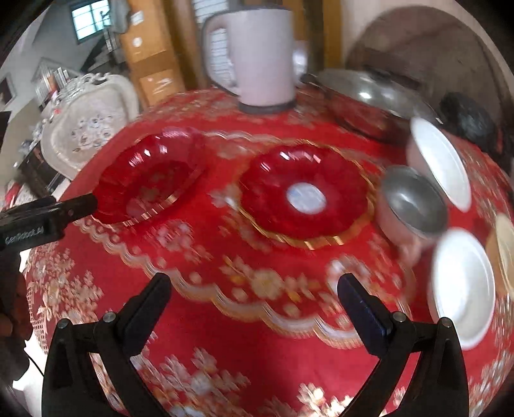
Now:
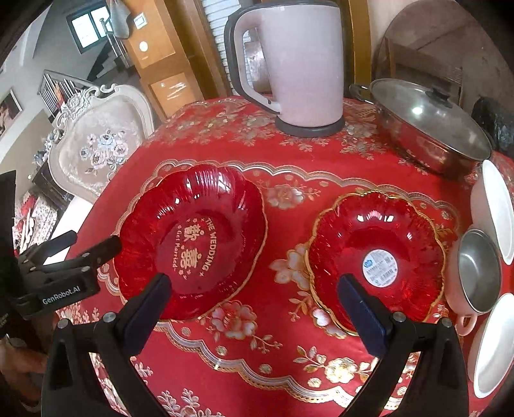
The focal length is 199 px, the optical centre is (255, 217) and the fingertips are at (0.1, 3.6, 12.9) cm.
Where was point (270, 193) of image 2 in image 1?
[221, 150]
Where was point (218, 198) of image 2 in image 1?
[179, 152]
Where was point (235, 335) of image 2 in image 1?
[174, 248]
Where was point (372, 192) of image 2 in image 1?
[302, 142]
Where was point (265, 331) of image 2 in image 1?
[198, 243]
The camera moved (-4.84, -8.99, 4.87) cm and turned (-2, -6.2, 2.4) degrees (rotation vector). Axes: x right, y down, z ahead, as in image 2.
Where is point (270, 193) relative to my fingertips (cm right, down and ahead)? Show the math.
In image 1: (221, 150)
Lens distortion: too large to triangulate
Depth ≈ 26.7 cm
Right of the camera = (x - centre x) · depth / focal length = (270 - 255) · 26.7 / 199 = 2.0 cm
Down from the camera = (y - centre y) · depth / focal length = (193 - 217) · 26.7 / 199 = -3.2 cm
From the fingertips = (right, down, depth) - fingertips = (2.0, -3.2, 26.7) - (0.1, 3.6, 12.9) = (1.9, -6.8, 13.8) cm
Between the fingers? no
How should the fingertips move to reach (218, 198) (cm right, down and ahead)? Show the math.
In image 1: (179, 152)
Lens distortion: too large to triangulate
Depth ≈ 26.7 cm
Right of the camera ≈ -5.0 cm
Down from the camera ≈ -2.7 cm
From the fingertips = (right, down, depth) - fingertips = (-5.0, -2.7, 26.7) - (0.1, 3.6, 12.9) = (-5.1, -6.3, 13.8) cm
Between the fingers? no
